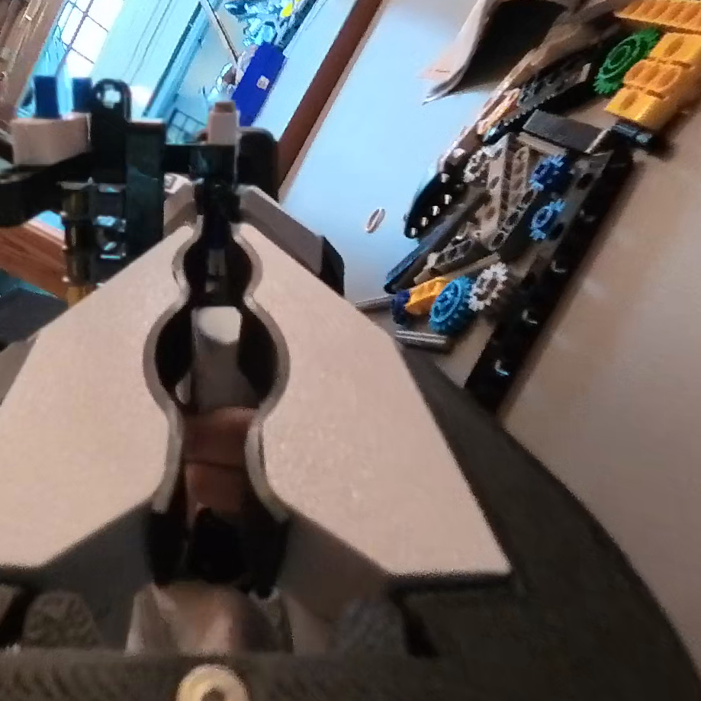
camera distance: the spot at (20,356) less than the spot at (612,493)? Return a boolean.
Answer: true
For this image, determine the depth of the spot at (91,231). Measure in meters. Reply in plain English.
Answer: It's 0.128 m away.
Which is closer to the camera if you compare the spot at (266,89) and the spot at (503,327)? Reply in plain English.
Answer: Should be the spot at (503,327).
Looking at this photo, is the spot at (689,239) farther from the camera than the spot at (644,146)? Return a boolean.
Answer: false
